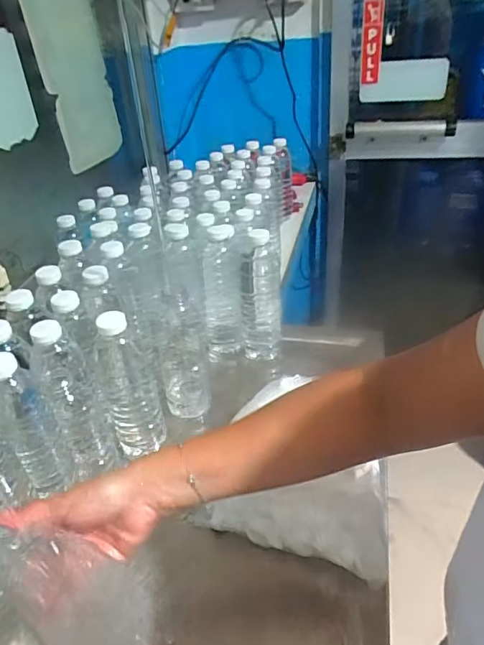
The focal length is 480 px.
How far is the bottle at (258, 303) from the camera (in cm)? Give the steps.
Endpoints: (259, 229), (264, 360)
Real size ≈ 20.0 cm
Size in pixels = √((264 - 259)² + (360 - 229)²) = 131 px
Depth = focal length × real size / size in pixels = 480 × 20.0 / 131 = 73.3 cm
